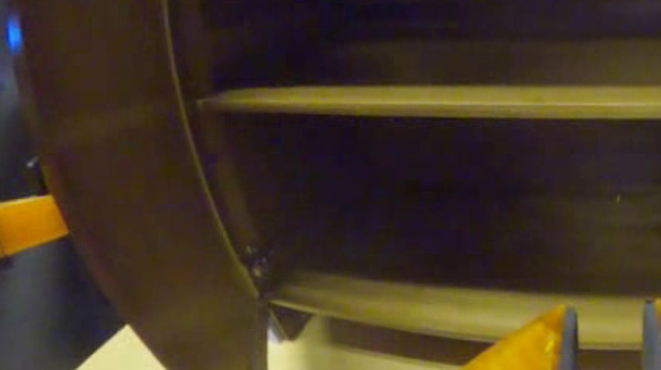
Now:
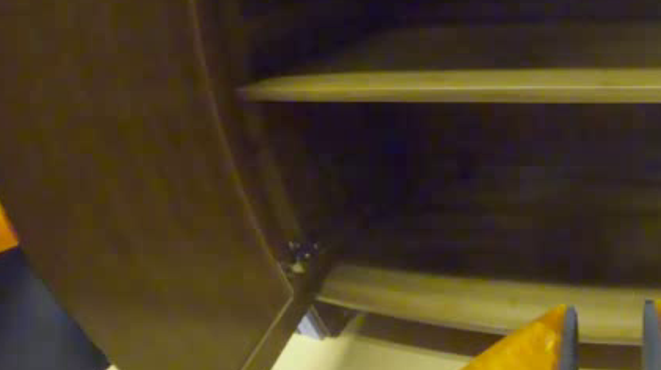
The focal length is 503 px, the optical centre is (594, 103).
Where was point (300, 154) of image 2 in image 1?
[260, 164]
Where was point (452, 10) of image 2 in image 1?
[407, 26]
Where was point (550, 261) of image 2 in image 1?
[495, 268]
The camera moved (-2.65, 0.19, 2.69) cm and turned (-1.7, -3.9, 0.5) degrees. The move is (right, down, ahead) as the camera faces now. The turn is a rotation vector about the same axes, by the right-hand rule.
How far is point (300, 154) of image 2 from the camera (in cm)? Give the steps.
In image 1: (260, 164)
Lens distortion: too large to triangulate
Estimated depth ≈ 48.8 cm
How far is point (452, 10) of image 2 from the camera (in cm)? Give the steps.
In image 1: (407, 26)
Lens distortion: too large to triangulate
Estimated depth ≈ 64.3 cm
